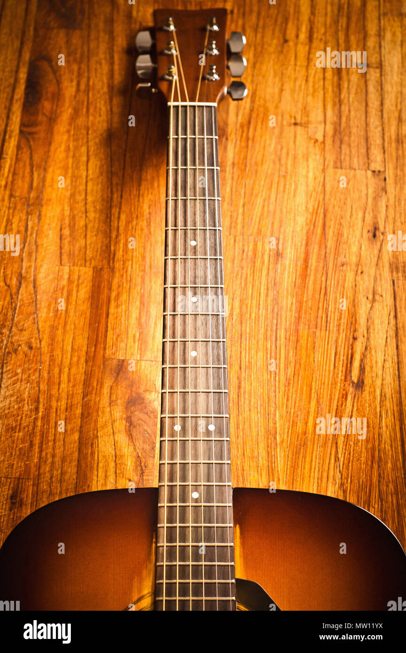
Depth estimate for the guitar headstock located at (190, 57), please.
592 millimetres.
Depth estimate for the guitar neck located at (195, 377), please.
516 millimetres.
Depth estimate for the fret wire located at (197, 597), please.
473 millimetres.
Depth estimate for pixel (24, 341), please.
608 millimetres.
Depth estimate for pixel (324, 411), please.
606 millimetres.
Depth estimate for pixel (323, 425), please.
604 millimetres.
